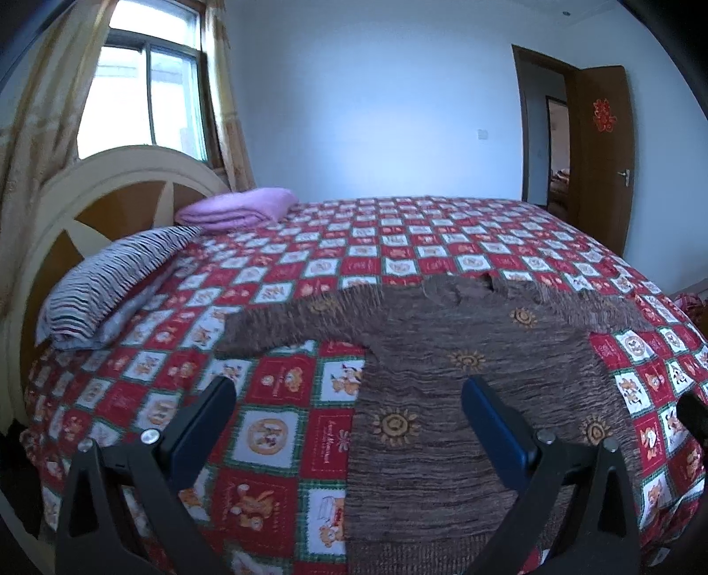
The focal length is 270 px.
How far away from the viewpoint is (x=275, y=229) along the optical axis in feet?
3.40

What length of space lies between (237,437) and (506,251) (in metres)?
0.75

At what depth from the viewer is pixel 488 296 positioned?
46.8 cm

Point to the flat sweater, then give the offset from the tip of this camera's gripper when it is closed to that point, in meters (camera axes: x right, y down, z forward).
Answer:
(435, 402), offset (0.108, 0.087, 0.167)

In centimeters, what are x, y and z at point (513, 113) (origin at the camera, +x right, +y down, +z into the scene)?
(152.0, -170.5, 166.4)

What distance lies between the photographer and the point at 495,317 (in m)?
0.42

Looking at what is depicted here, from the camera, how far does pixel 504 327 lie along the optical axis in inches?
15.34

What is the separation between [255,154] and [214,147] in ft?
2.04

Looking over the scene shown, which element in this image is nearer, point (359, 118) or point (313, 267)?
point (313, 267)

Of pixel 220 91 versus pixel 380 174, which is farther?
pixel 380 174

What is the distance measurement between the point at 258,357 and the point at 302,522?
0.852ft

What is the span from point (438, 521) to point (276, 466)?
6.98 inches

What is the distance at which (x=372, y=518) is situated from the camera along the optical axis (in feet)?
0.63

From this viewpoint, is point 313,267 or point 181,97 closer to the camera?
point 313,267

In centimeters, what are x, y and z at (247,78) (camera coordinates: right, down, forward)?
(-87.8, -197.9, 166.7)

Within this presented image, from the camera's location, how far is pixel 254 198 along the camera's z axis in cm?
111.6

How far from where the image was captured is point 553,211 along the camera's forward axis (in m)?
3.33

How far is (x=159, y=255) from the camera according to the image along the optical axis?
646 millimetres
